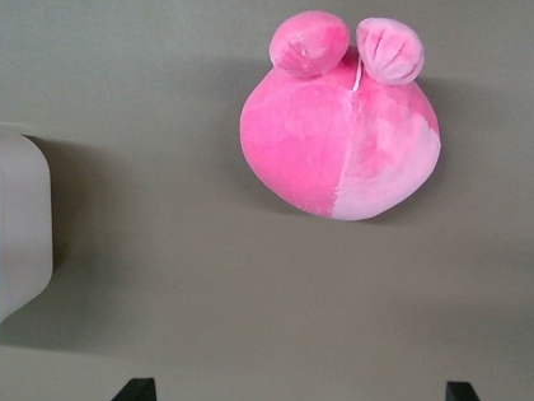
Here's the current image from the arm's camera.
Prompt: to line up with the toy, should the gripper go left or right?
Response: Right.

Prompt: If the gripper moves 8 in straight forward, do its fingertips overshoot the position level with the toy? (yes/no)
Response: No.

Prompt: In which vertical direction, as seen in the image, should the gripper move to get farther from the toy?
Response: Down.

